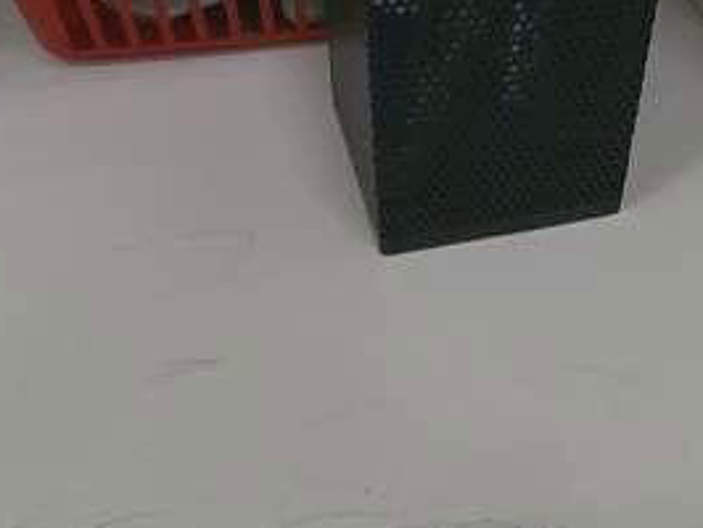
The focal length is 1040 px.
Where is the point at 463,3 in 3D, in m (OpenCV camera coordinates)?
(0.026, -0.059, 0.238)

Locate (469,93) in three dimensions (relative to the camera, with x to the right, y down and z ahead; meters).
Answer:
(0.029, -0.042, 0.258)

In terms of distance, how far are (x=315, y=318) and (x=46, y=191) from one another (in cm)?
9.7

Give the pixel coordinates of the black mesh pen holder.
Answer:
(498, 30)

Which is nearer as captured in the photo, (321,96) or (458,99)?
(458,99)

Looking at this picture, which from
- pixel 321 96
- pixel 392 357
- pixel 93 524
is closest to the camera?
pixel 93 524

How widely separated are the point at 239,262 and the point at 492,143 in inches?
3.08

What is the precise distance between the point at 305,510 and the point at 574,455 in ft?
0.214

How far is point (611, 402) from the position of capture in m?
0.252

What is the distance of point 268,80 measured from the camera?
351mm

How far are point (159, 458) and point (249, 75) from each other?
5.86 inches

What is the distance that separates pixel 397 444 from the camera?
24.9cm

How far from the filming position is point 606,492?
0.771 feet

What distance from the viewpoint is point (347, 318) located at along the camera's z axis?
27.8 centimetres

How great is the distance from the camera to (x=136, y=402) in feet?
0.861

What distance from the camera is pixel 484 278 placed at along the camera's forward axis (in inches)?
11.19

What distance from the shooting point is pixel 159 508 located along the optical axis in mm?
241
